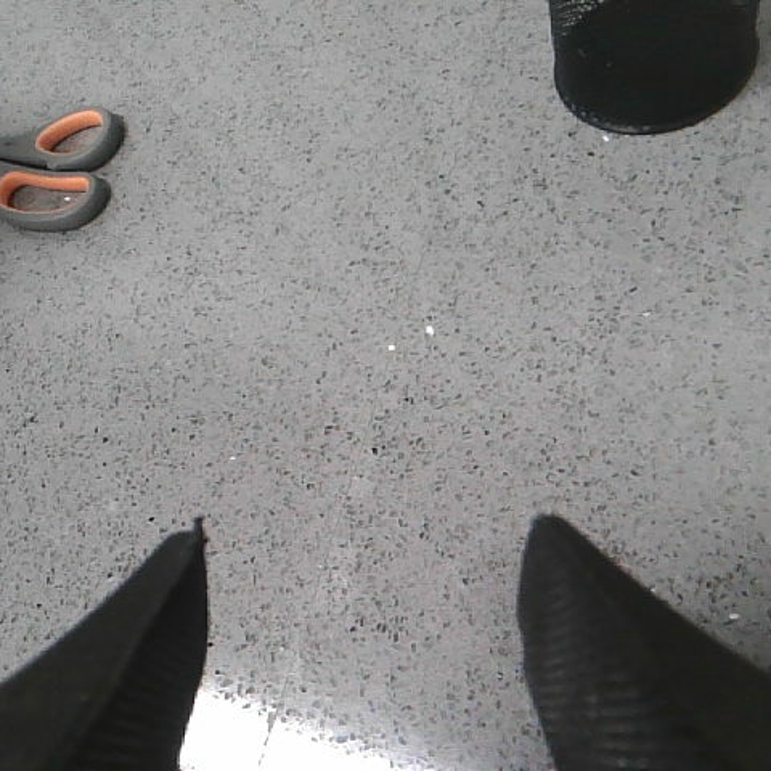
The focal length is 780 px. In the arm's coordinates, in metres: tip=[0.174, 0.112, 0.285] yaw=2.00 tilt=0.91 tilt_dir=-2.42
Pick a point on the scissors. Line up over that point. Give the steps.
Scissors: at (58, 199)
Spot straight below the gripper: (548, 692)
Gap right in the picture ≈ -0.225 m
Gap up in the picture ≈ 0.260 m
Picture right, in the arm's axes = (cos(yaw), sin(yaw)) = (cos(2.00), sin(2.00)) = (-0.416, 0.909)
Picture up, in the arm's axes = (-sin(yaw), cos(yaw)) = (-0.909, -0.416)
Move = gap right * picture right + gap up * picture up = -0.225 * (-0.416, 0.909) + 0.260 * (-0.909, -0.416) = (-0.143, -0.313) m
New position = tip + move = (0.174, 0.112) + (-0.143, -0.313) = (0.031, -0.201) m
Length of the move = sqrt((-0.143)^2 + (-0.313)^2) = 0.344 m
Lined up already (within 0.02 m)? 0.344 >= 0.02, so no
